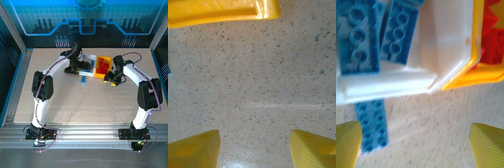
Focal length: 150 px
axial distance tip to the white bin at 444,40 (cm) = 8.5
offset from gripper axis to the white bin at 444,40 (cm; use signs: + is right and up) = (2.9, 3.5)
